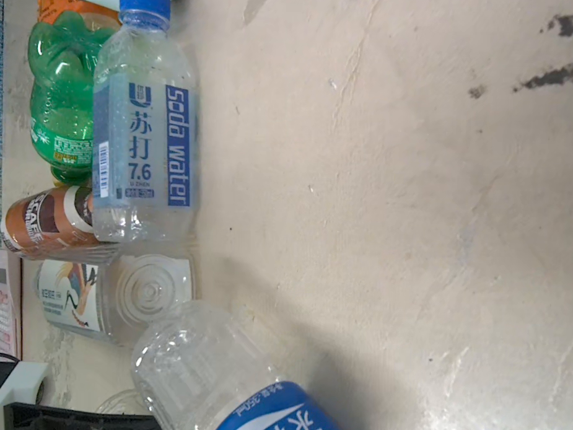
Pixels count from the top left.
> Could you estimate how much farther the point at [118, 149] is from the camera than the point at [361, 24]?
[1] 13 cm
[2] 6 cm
2
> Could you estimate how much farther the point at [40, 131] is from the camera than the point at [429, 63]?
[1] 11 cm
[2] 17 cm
2
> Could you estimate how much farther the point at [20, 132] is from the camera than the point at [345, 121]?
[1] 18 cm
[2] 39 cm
2
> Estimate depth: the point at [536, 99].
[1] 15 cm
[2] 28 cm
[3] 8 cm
1
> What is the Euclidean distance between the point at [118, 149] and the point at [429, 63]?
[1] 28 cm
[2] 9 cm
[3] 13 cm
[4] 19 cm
4
